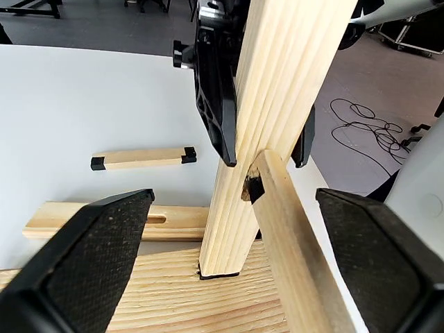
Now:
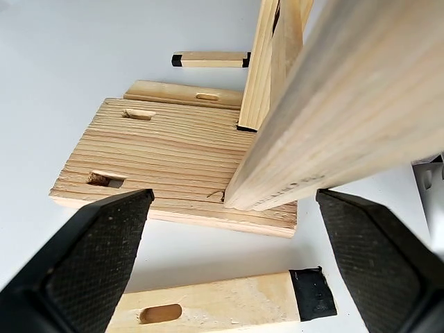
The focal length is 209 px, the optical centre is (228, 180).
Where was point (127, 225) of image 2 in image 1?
on the gripper
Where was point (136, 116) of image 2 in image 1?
hidden
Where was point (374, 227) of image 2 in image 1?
on the gripper
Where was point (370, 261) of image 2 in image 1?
on the gripper
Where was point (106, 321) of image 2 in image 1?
on the gripper
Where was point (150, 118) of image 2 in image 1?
hidden
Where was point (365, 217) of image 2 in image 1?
on the gripper
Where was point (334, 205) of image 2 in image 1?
on the gripper
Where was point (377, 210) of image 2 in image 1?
on the gripper
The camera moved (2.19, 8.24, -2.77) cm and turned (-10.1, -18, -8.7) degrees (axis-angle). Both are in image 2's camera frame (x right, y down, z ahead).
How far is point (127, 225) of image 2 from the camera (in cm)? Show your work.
In image 1: it moves with the camera, so can't triangulate
Estimated depth ≈ 7.8 cm
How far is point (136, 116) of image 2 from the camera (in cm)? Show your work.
In image 1: hidden, so can't triangulate
Estimated depth ≈ 23.7 cm
